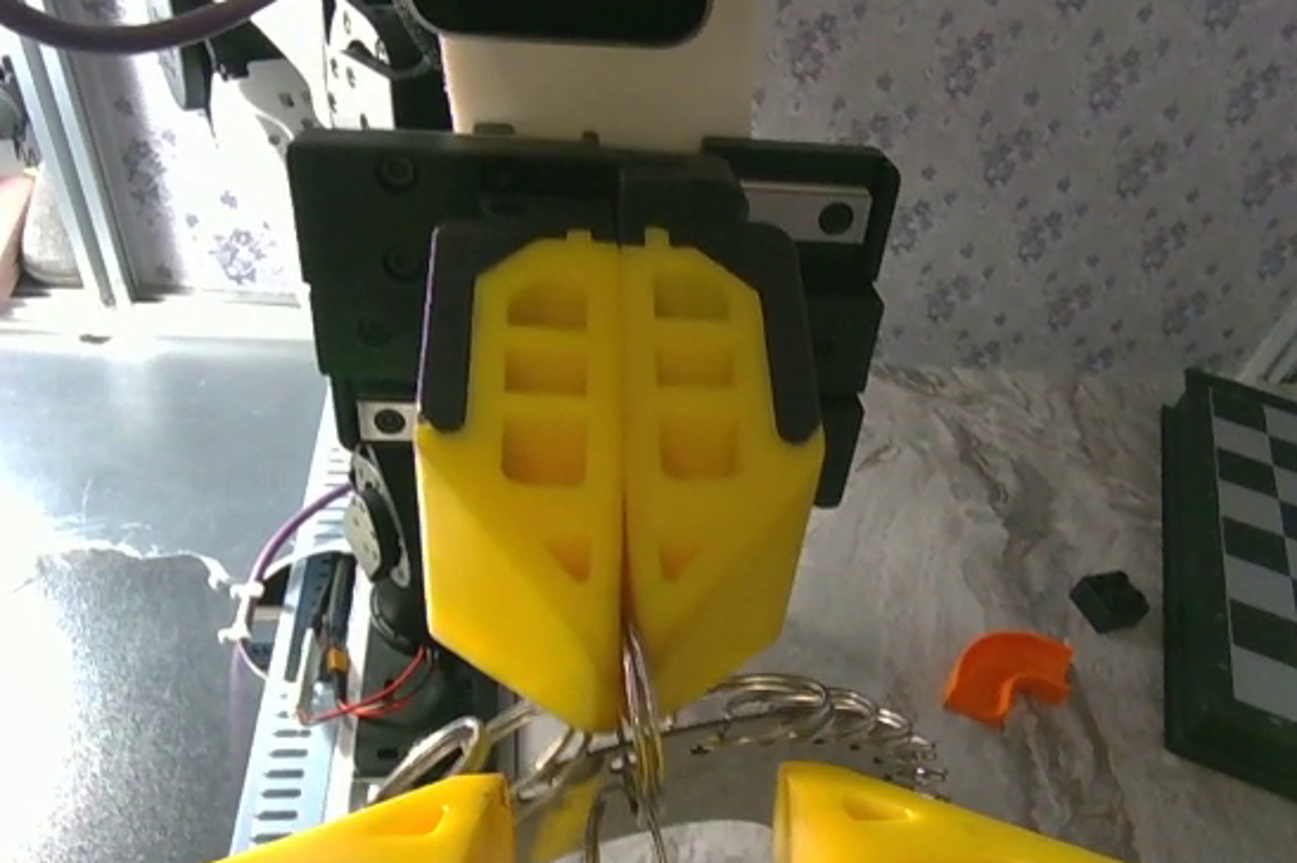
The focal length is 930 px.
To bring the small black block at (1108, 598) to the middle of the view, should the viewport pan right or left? Right
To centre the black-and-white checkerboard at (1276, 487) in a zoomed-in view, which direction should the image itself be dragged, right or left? Left
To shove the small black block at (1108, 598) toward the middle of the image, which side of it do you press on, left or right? Right
